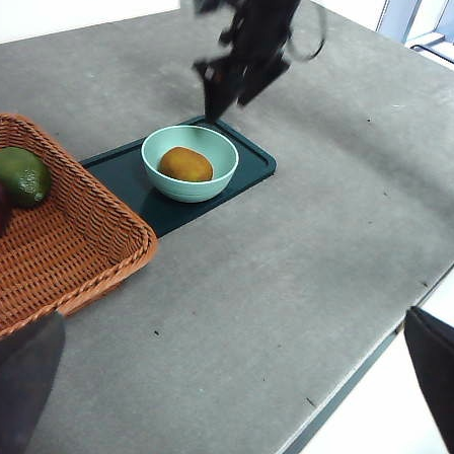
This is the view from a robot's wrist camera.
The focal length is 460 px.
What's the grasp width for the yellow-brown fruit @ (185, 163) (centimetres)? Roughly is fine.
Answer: around 6cm
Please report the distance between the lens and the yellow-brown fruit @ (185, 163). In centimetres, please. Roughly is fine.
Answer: around 57cm
